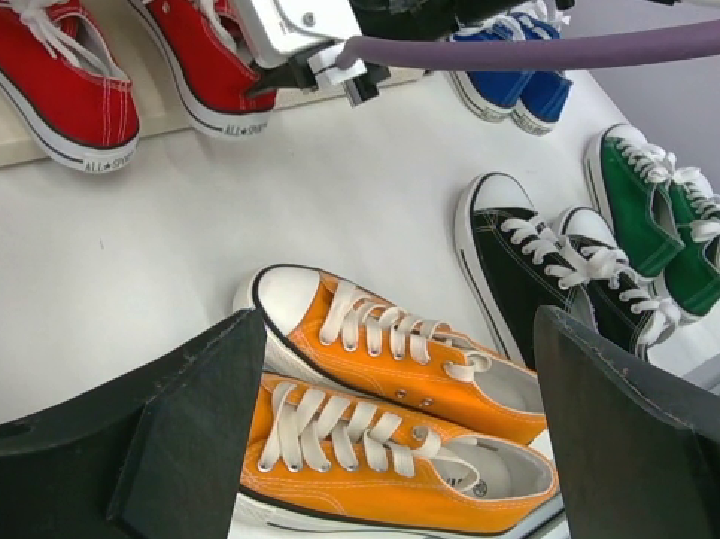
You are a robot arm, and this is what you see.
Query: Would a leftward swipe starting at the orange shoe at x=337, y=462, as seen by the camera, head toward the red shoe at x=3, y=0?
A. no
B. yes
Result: B
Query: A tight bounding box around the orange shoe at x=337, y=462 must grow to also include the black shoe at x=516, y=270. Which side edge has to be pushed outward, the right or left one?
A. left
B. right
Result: B
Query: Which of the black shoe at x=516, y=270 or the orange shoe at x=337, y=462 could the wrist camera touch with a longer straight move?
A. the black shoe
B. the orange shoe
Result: A
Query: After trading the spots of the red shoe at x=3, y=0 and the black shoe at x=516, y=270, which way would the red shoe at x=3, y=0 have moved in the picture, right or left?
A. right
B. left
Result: A
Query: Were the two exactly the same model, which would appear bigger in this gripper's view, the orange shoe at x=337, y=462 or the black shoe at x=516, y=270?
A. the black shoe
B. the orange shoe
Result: B
